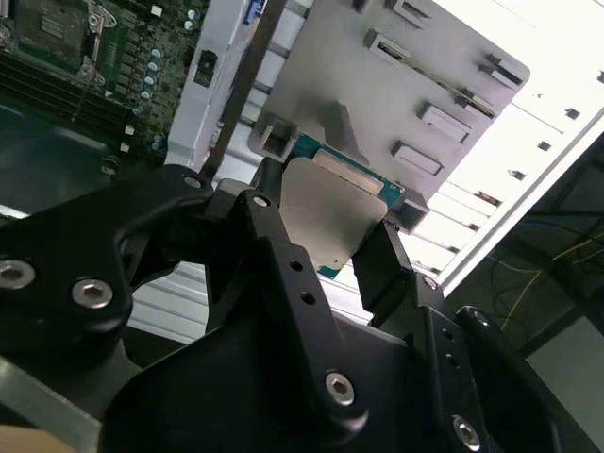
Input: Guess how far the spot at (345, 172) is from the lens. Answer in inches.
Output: ~5.5 inches.
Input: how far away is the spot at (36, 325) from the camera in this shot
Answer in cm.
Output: ~5.5 centimeters.
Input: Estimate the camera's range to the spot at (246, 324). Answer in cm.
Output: ~7.8 centimeters.
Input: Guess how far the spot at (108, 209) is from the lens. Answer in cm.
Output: ~8.2 centimeters.
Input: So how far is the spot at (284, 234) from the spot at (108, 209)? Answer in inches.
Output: ~1.7 inches.
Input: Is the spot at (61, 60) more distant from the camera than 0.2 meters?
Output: Yes.
